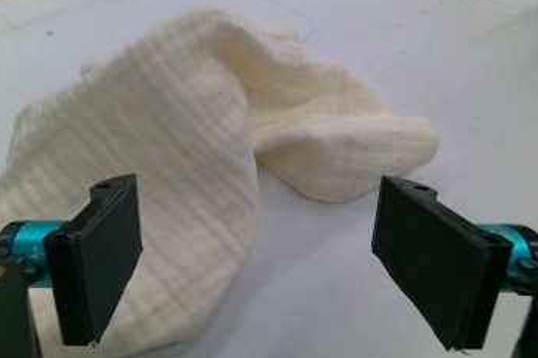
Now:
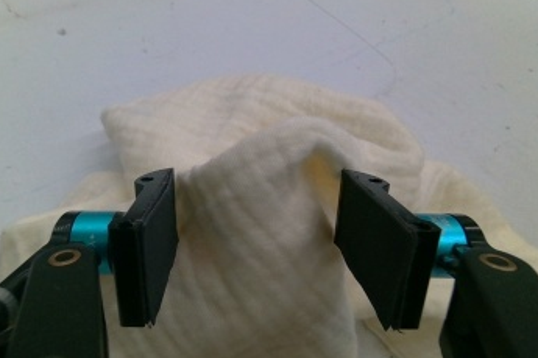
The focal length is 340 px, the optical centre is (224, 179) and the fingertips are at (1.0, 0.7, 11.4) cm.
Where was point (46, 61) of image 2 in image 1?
[39, 53]
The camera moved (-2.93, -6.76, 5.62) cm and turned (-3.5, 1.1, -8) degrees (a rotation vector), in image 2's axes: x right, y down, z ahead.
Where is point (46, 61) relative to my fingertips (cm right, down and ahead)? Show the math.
Same point in image 1: (39, 53)
Lens distortion: small
Without the rotation = (39, 53) rotated by (3.5, -1.1, 8) degrees = (47, 1)
Shift in y = 1 - 61 = -60 px
Pixels from centre = 1 - 179 = -178 px
Depth = (focal length * move down - pixels from centre * move ahead) / shift = (340 * (-6.76) - (-178) * 5.62) / (-60) = (-2298.4 - (-1000.36)) / (-60) = -1298.04 / (-60) = 21.6 cm
Right of the camera ≈ -11.4 cm
Down from the camera ≈ -7.6 cm
Offset = (right, down, depth) - fingertips = (-11.4, -7.6, 21.6) - (1.0, 0.7, 11.4) = (-12.4, -8.3, 10.2) cm
Between the fingers? no
